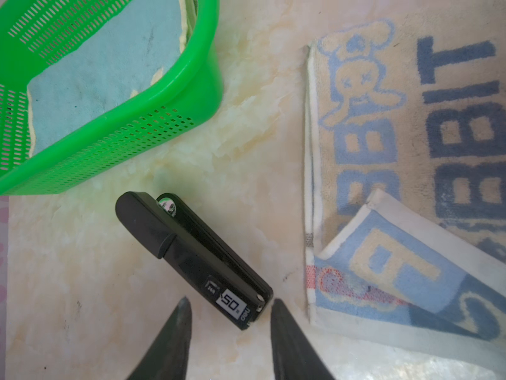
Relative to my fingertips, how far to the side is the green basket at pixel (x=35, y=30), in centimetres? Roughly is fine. left by 28 centimetres
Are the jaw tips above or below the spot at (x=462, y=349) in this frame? above
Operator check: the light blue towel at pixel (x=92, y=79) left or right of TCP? left
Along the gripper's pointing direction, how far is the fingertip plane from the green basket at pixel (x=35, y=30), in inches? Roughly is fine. 13 inches
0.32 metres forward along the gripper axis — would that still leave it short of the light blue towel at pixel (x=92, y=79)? nope
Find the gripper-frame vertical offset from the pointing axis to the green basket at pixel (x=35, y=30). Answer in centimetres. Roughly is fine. up by 14 centimetres
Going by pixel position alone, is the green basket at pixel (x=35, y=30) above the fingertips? yep
